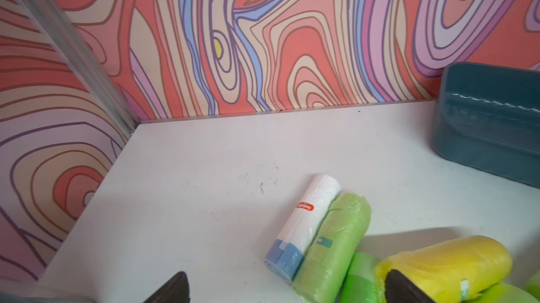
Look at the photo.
(1) Q: lateral offset of the white roll at x=306, y=218 from the end effector's fingertips.
1: 1.1in to the left
2: 1.1in to the right
Solution: 2
(2) How far away along the pointing direction is the white roll at x=306, y=218 from the gripper fingertips?
1: 5.6in
2: 10.7in
Solution: 1
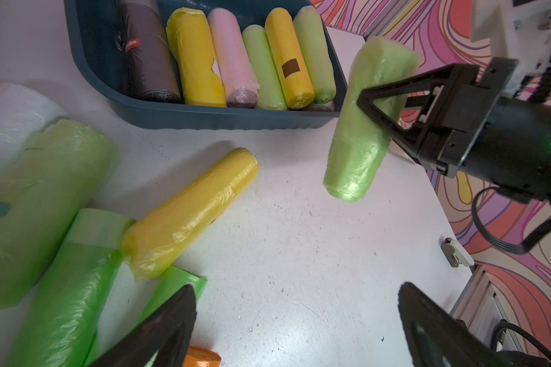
(3) Q: lateral offset of the yellow roll at x=194, y=213 from the end effector's fingertips.
1: 3.9in to the left
2: 3.9in to the right
Solution: 1
(4) How far away along the pointing direction is the yellow roll at x=194, y=213 from the gripper fingertips?
1: 4.2in
2: 7.0in
3: 11.7in
Solution: 1
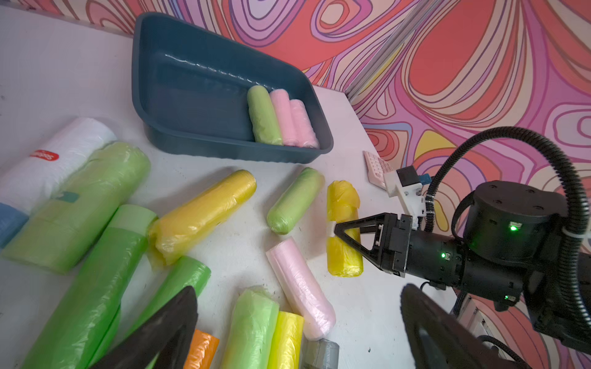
(5) Q: lateral offset of the teal storage box at x=198, y=80 from the end effector's fingertips.
1: 7.7in to the left
2: 7.7in to the right
Solution: 1
(6) How far away along the pointing direction is the teal storage box at x=198, y=80 from the gripper fingertips?
1: 15.5in
2: 9.4in
Solution: 1
